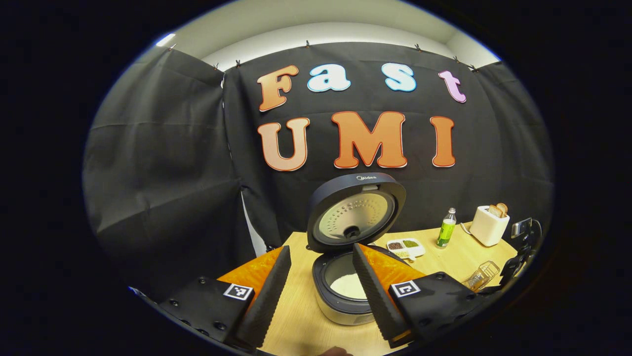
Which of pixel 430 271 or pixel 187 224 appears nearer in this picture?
pixel 430 271

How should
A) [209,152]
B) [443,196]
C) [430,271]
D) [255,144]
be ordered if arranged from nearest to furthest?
[430,271]
[443,196]
[209,152]
[255,144]

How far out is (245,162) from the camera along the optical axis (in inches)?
38.54

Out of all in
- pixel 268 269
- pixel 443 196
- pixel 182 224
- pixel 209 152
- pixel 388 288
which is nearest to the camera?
pixel 388 288

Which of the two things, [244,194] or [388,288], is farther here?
[244,194]

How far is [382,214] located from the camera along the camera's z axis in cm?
36.2

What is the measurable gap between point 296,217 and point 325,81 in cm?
93.4

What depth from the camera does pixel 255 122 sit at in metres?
0.888

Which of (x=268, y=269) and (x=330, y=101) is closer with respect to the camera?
(x=268, y=269)

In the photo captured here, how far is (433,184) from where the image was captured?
639 mm

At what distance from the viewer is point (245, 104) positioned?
2.920 feet

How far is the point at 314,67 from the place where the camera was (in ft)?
2.313

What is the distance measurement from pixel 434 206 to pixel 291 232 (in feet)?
3.043

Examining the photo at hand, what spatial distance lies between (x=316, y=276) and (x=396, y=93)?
3.031ft

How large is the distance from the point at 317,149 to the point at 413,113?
0.555 m

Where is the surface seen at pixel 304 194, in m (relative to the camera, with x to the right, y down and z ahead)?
(-0.058, 0.096, 0.896)

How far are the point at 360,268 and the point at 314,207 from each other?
175 millimetres

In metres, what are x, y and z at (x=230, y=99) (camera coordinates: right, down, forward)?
(-0.595, -0.645, 0.872)

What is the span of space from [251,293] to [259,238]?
121.3 cm

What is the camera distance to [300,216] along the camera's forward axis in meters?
0.956

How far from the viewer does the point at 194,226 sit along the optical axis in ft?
1.914

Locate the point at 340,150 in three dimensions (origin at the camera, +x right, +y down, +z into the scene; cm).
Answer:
(12.7, -16.2, 75.5)

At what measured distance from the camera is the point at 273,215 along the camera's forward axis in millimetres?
1090
